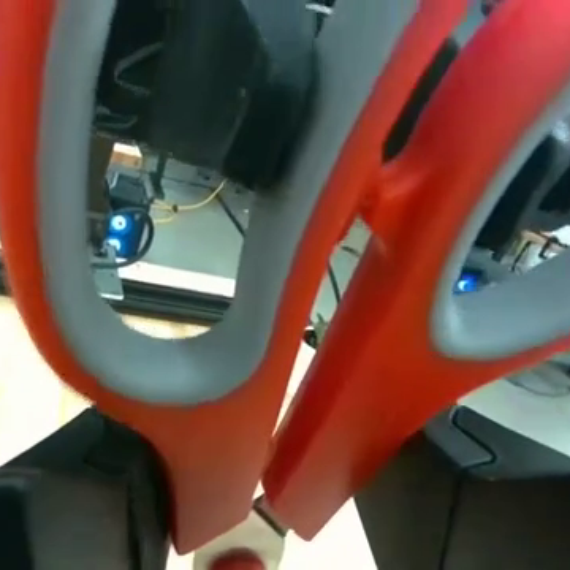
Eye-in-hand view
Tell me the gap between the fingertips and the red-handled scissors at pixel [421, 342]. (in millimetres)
I'd put it at 52 mm.

